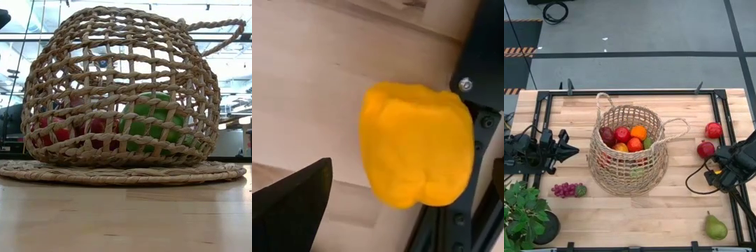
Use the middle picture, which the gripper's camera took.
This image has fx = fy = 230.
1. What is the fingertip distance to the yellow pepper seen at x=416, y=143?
0.7 inches
